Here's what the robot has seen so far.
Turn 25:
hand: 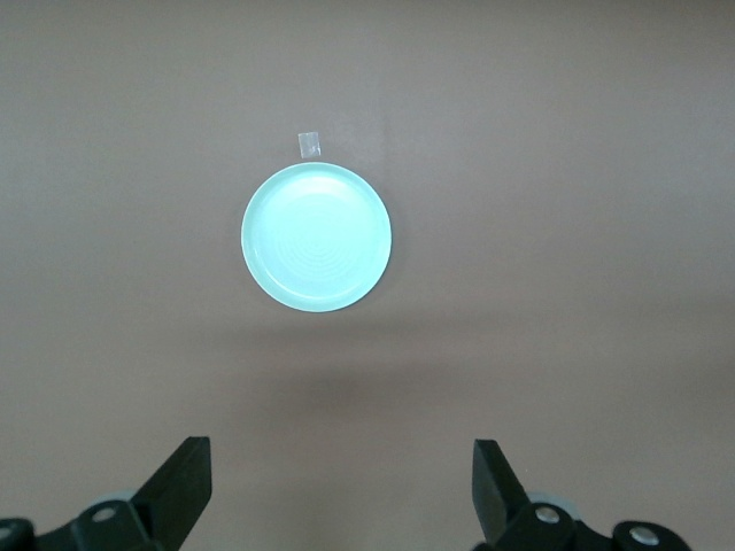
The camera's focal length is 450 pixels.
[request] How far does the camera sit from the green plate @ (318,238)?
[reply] ~56.5cm
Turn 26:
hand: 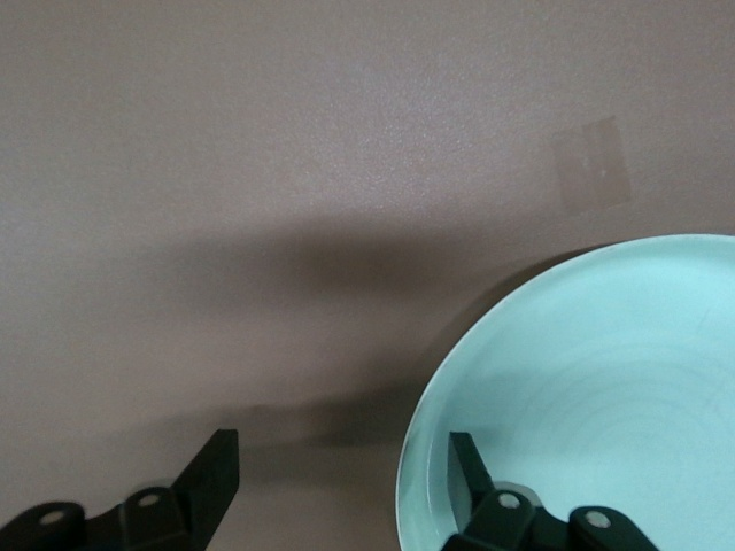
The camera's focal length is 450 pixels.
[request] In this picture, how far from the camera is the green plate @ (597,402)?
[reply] ~16.4cm
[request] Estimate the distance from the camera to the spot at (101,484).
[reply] ~18.1cm
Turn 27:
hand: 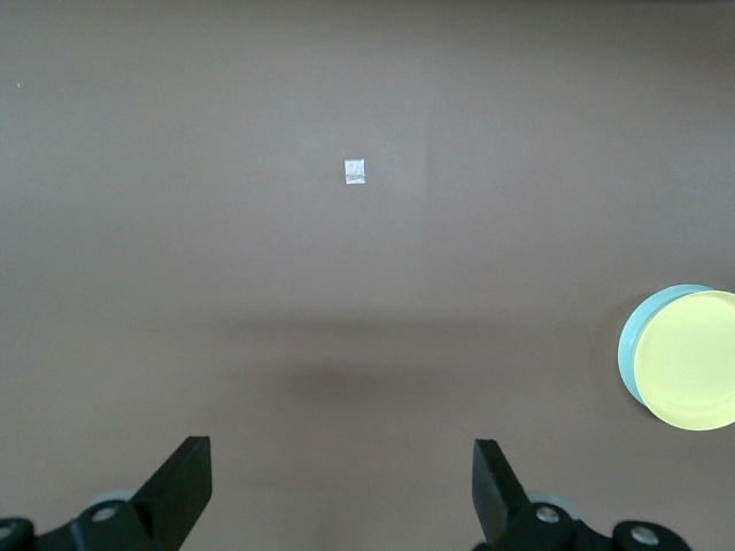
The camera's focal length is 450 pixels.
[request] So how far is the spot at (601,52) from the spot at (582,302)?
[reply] ~31.6cm
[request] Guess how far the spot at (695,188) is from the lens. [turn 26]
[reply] ~15.4cm
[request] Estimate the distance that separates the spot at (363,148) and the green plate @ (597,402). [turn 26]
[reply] ~12.6cm
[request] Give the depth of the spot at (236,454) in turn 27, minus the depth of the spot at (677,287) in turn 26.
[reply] 45.1cm
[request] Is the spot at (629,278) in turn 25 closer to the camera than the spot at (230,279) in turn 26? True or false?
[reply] false
